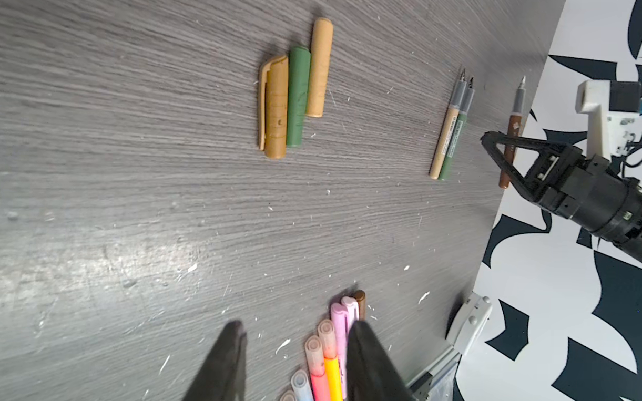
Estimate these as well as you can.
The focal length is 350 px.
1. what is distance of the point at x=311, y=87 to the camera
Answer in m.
0.219 m.
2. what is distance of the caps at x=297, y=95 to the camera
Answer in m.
0.210 m.
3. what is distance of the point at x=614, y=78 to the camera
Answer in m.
0.689 m.
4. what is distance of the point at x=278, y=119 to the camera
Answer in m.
0.205 m.
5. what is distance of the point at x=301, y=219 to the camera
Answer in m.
0.274 m.
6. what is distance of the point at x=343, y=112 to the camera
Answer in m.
0.268 m.
